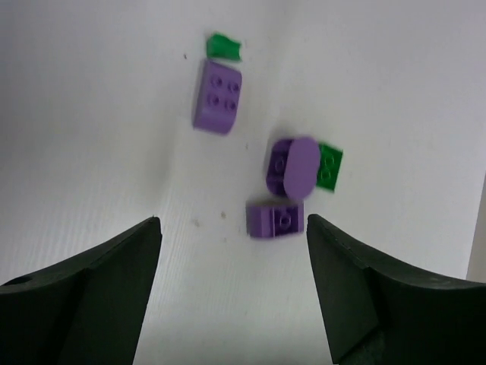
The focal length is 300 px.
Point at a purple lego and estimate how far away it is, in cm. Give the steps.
Pixel: (216, 108)
Edges: (212, 131), (225, 66)
Span in the image = √((225 - 212)² + (131 - 66)²) = 66 px
Physical span ≈ 5.7 cm
Depth = focal length · physical span / span in the image = 300 · 5.7 / 66 = 25.9 cm
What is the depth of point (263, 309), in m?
0.316
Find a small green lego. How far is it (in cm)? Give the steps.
Pixel: (331, 156)
Edges: (321, 187), (331, 147)
Span in the image = √((331 - 321)² + (187 - 147)²) = 41 px
Physical span ≈ 4.5 cm
Depth = focal length · physical span / span in the image = 300 · 4.5 / 41 = 32.9 cm
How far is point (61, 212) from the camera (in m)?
0.224
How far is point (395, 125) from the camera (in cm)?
39.6
